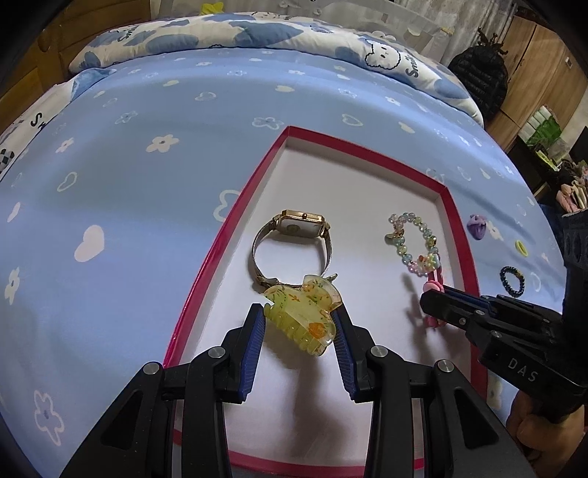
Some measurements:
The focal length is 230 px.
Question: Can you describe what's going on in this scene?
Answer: Two black grippers are working over a shallow white container with a red rim, set on a bed with blue floral and heart-patterned bedding. One gripper is at a translucent yellowish item with orange markings, and the other is at a pink item near some beads. A few small items lie on the bedding to the right, and a black backpack is visible in the background.

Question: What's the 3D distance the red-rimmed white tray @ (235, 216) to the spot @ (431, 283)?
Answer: approx. 15.5 cm

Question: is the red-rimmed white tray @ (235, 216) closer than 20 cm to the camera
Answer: yep

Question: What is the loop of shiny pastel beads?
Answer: A beaded bracelet

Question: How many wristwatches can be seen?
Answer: There is one wristwatch.

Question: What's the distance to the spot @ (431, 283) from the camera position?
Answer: approx. 15.3 cm

